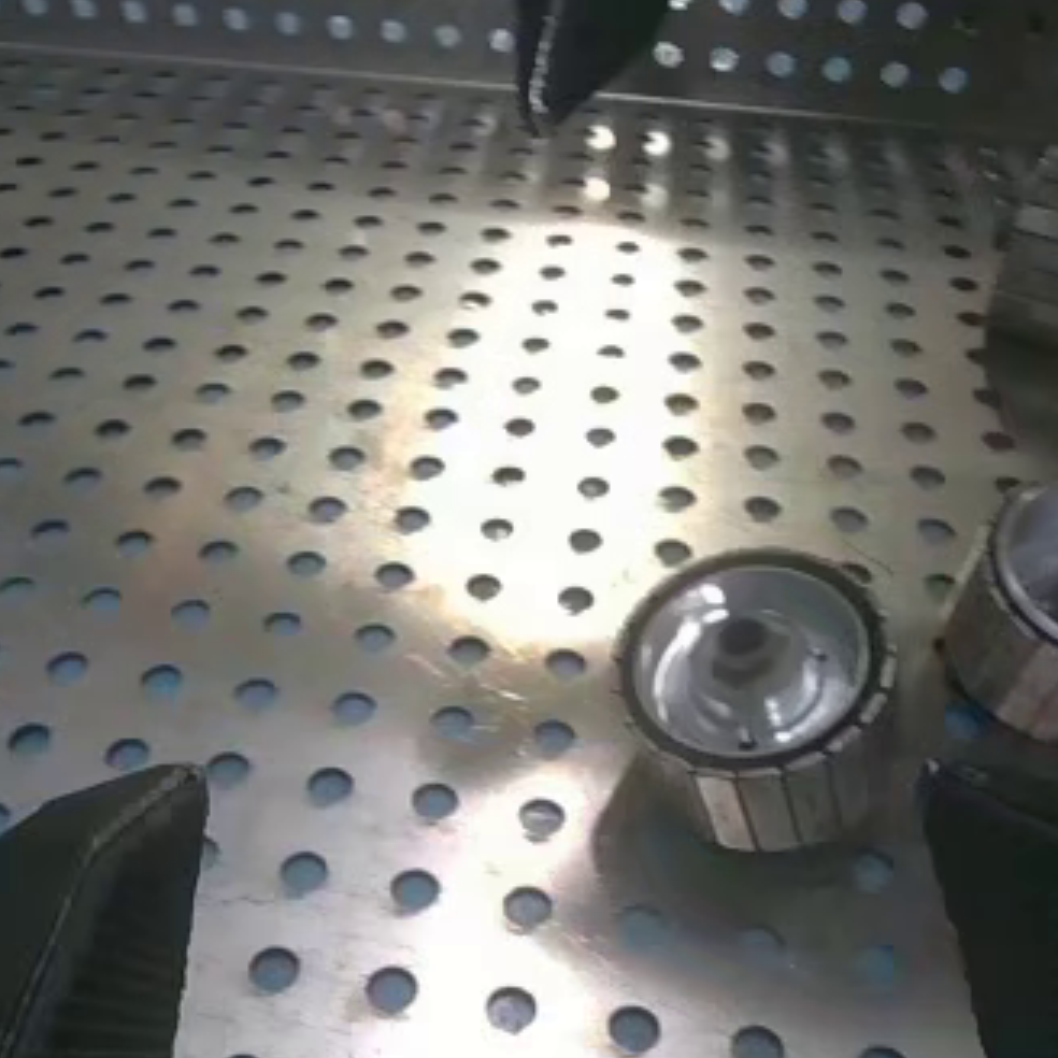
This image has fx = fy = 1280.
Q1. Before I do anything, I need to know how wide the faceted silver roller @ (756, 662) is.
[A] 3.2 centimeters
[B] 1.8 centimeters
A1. [A]

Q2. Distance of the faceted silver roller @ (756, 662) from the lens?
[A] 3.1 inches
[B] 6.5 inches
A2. [B]

